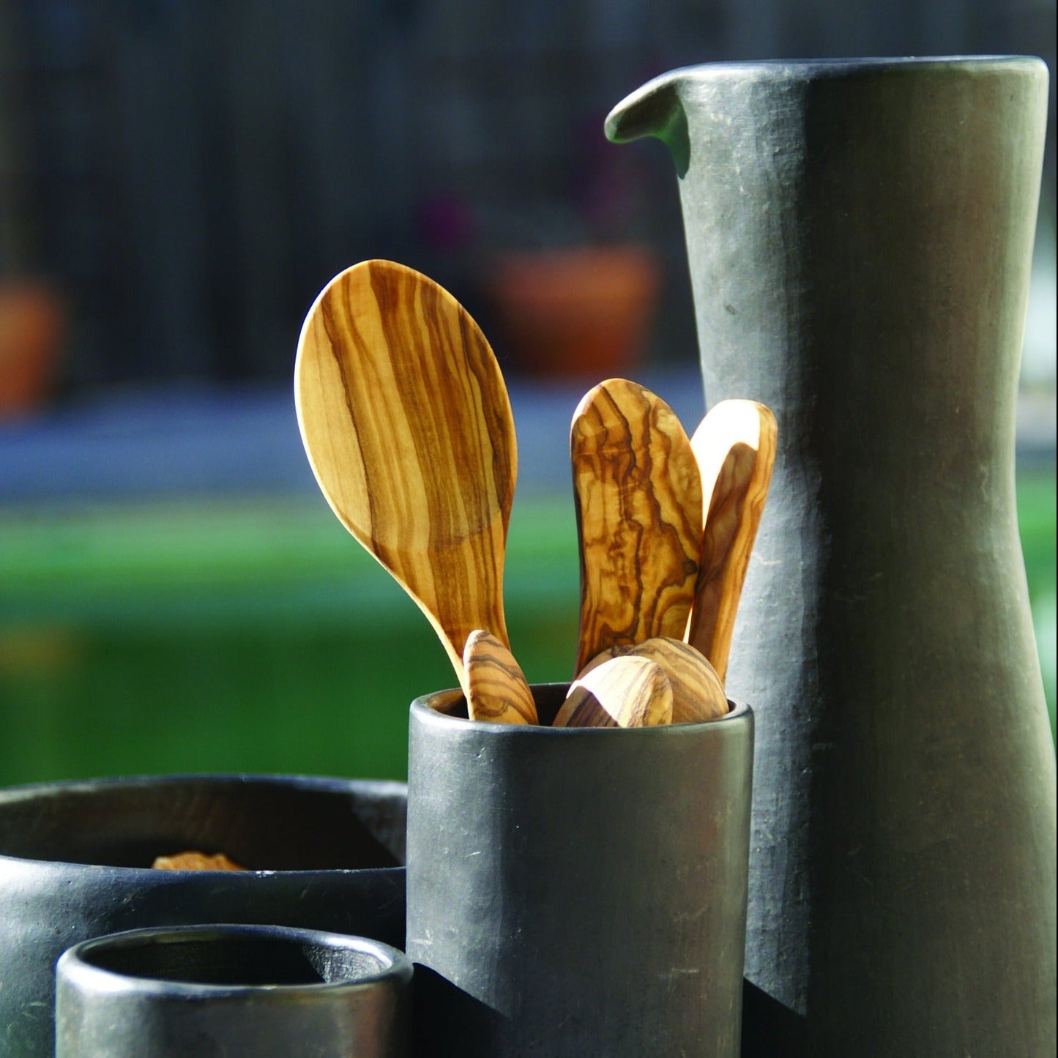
### Find the distance between the olive wood spoon near x=411, y=441 and the camera.
around 668 mm

### Find the distance between the wooden spoon handle near x=634, y=518 and the camera.
around 667 mm

### Find the distance between the pitcher spout near x=654, y=118 and the camera.
around 748 mm

### Find the distance between pixel x=947, y=550 and the camera.
around 712 mm

### Find the distance between pixel x=917, y=647 and the camera.
around 708 mm

